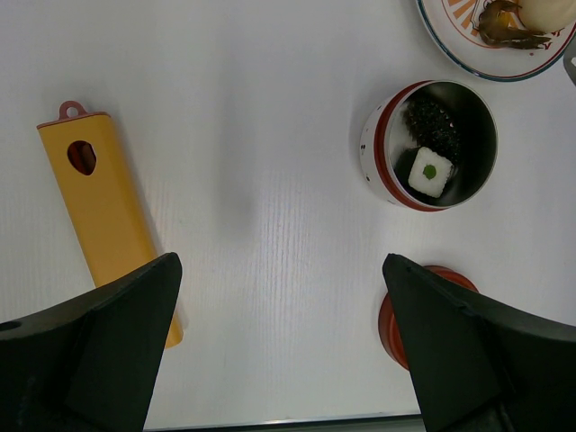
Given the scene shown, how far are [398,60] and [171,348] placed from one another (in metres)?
0.349

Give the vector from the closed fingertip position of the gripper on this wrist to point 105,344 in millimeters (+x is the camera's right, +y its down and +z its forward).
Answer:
(-44, 12, -61)

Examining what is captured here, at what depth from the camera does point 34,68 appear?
0.277 m

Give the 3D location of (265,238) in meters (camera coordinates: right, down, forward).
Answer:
(-0.022, 0.018, 0.330)

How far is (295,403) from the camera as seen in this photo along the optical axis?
352mm

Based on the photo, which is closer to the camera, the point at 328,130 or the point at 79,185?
the point at 79,185

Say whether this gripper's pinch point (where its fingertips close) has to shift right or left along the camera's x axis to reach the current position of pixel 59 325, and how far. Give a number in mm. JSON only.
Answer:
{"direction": "left", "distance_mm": 48}

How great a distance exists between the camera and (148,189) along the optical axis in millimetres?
304

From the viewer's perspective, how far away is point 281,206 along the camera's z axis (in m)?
0.330

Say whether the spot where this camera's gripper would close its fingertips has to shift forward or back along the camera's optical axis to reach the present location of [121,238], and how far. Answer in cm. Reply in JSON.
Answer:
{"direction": "forward", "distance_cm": 13.0}

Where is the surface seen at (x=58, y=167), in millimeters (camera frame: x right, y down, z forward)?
(-177, -39, 265)

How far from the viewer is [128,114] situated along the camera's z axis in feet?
0.966

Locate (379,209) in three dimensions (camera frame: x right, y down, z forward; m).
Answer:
(0.090, -0.010, 0.351)

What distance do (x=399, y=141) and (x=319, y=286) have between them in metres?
0.161

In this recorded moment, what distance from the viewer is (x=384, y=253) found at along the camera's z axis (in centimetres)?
35.7

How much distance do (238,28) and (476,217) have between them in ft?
0.999

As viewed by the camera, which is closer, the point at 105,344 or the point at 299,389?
the point at 105,344

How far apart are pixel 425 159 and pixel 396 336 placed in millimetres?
176

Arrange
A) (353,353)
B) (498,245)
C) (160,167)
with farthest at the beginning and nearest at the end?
(498,245)
(353,353)
(160,167)

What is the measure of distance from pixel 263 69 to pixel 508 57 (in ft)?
0.831

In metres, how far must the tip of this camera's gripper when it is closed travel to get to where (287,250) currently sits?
0.186

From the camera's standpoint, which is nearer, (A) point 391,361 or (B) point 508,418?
(B) point 508,418

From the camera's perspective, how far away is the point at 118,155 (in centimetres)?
27.8

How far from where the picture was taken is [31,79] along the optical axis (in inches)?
10.91

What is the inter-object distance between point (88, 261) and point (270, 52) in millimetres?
236

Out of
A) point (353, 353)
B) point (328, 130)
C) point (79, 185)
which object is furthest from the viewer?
point (353, 353)

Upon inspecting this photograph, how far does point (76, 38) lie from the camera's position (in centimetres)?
28.1
